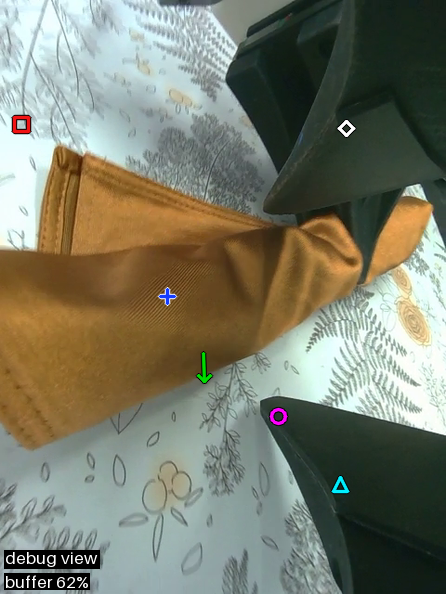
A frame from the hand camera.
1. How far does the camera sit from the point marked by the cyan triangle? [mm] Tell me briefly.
It's roughly 81 mm from the lens.
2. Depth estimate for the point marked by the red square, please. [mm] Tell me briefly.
Roughly 151 mm from the viewpoint.
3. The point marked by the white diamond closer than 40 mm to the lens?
nope
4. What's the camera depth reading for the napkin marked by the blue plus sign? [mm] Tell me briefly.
It's roughly 115 mm from the lens.
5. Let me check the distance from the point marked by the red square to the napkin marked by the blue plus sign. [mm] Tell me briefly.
It comes to 105 mm.
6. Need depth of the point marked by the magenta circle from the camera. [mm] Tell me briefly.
Around 127 mm.
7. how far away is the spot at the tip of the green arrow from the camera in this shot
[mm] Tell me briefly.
Its depth is about 146 mm.
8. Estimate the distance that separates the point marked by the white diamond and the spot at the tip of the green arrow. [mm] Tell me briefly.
approx 103 mm
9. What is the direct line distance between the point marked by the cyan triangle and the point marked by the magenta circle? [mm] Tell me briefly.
The distance is about 47 mm.
